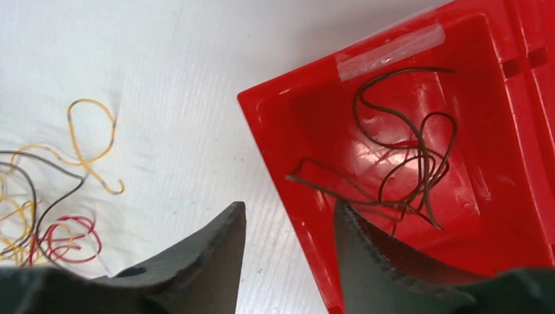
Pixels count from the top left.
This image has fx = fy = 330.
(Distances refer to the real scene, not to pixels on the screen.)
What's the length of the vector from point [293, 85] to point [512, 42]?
approx. 0.093 m
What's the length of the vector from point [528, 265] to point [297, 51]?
approx. 0.189 m
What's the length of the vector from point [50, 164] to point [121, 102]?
approx. 0.084 m
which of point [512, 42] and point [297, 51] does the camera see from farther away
point [297, 51]
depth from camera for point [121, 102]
approx. 0.249 m
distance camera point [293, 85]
approx. 0.148 m
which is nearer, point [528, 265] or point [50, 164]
point [528, 265]
